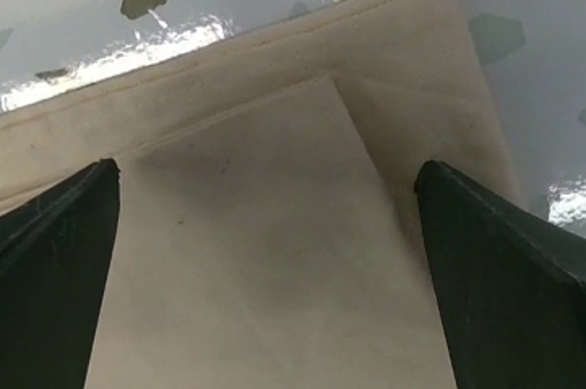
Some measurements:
How close are the fingertips to the wrap @ (x=278, y=237), distance-wise?
about 22 millimeters

